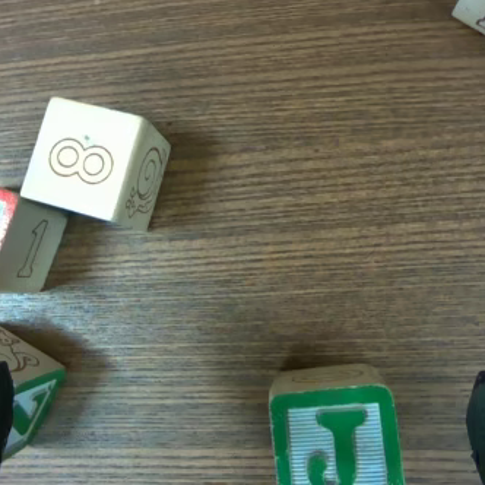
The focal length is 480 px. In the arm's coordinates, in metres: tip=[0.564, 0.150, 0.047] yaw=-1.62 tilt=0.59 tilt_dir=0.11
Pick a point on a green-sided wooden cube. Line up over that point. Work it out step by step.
Green-sided wooden cube: pixel (330, 403)
Spot straight below the gripper: (260, 357)
Gap right in the image ≈ 0.019 m
Gap up in the image ≈ -0.007 m
Image right, in the arm's axes = (cos(yaw), sin(yaw)) = (cos(-1.62), sin(-1.62)) = (-0.049, -0.999)
Image up, in the arm's axes = (-sin(yaw), cos(yaw)) = (0.999, -0.049)
Move = gap right × image right + gap up × image up = 0.019 × (-0.049, -0.999) + (-0.007) × (0.999, -0.049) = (-0.008, -0.019) m
Target = tip + move = (0.564, 0.150) + (-0.008, -0.019) = (0.556, 0.131) m
Length of the move = √((-0.008)² + (-0.019)²) = 0.021 m
Already lined up (within 0.02 m)? 0.021 ≥ 0.02, so no
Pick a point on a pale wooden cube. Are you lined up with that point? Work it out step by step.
Pale wooden cube: pixel (101, 154)
Spot straight below the gripper: (260, 357)
Gap right in the image ≈ -0.042 m
Gap up in the image ≈ 0.058 m
Image right, in the arm's axes = (cos(yaw), sin(yaw)) = (cos(-1.62), sin(-1.62)) = (-0.049, -0.999)
Image up, in the arm's axes = (-sin(yaw), cos(yaw)) = (0.999, -0.049)
Move = gap right × image right + gap up × image up = -0.042 × (-0.049, -0.999) + 0.058 × (0.999, -0.049) = (0.060, 0.039) m
Target = tip + move = (0.564, 0.150) + (0.060, 0.039) = (0.624, 0.189) m
Length of the move = √(0.060² + 0.039²) = 0.072 m
Lined up (within 0.02 m)? 0.072 ≥ 0.02, so no
